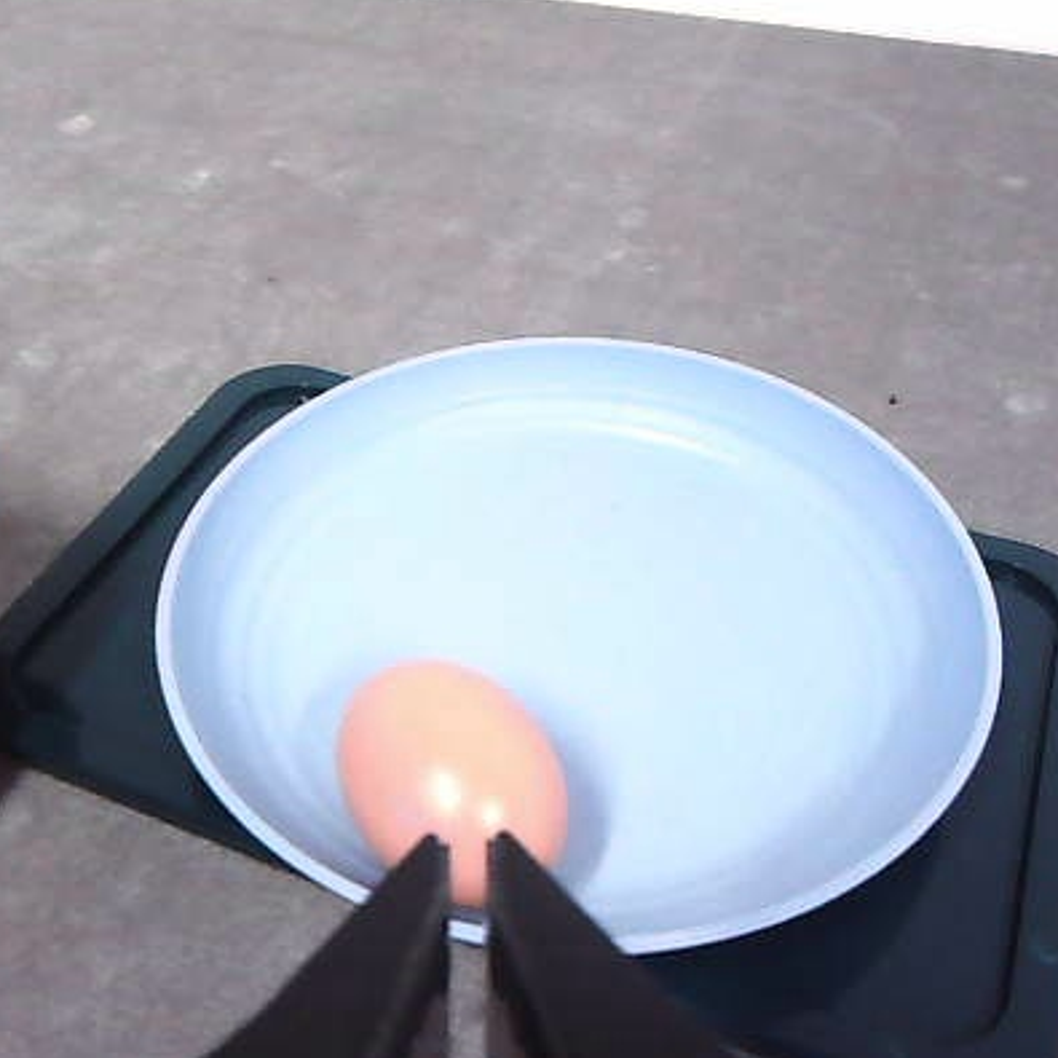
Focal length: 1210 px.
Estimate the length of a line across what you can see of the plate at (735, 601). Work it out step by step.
Actual size ≈ 19.2 cm
Edge pixels: (170, 558), (991, 713)
Size in the image = √((991 − 170)² + (713 − 558)²) = 836 px
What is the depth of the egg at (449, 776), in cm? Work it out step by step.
Actual size ≈ 4.2 cm
Edge pixels: (362, 827), (539, 725)
Size in the image = √((539 − 362)² + (827 − 725)²) = 204 px
Distance from the camera = focal length × actual size ÷ size in the image = 1210 × 4.2 ÷ 204 = 24.9 cm
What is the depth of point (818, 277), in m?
0.439
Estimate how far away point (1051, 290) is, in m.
0.430
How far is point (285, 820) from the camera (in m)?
0.256
